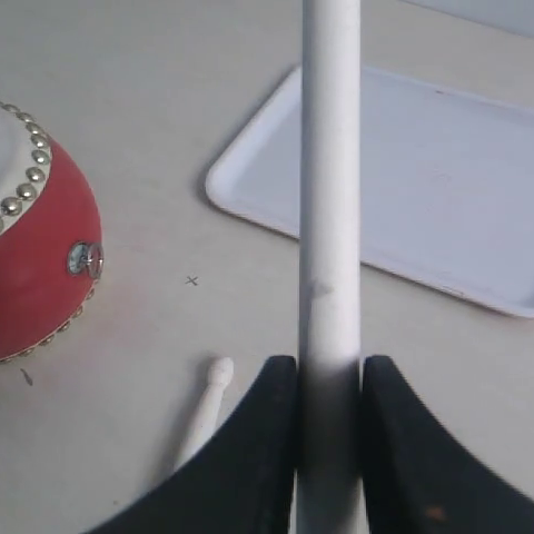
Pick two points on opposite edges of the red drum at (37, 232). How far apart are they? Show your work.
True size ≈ 12.6 cm
Edge pixels: (37, 124), (37, 345)
Apparent size = 345 - 124 = 221 px
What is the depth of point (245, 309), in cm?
35.1
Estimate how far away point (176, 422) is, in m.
0.306
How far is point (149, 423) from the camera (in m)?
0.306
